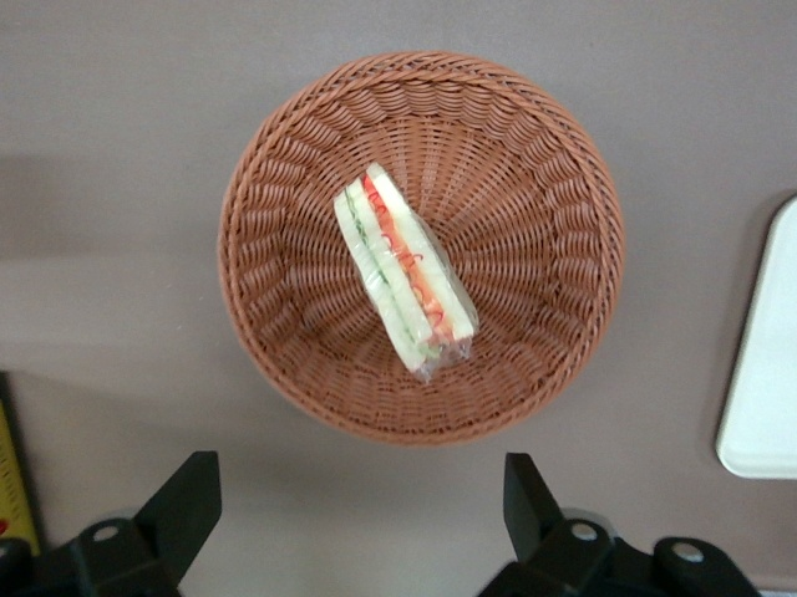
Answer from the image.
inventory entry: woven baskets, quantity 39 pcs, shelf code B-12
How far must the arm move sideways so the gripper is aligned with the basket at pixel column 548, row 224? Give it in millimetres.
Best guess: 128 millimetres right.
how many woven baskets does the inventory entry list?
39 pcs
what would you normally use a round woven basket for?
holding or serving things like food
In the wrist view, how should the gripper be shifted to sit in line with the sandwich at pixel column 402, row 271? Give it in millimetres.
Go 14 millimetres right and 48 millimetres up.
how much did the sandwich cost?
i can't tell the price of the sandwich from the photo.
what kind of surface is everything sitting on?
a plain grey surface
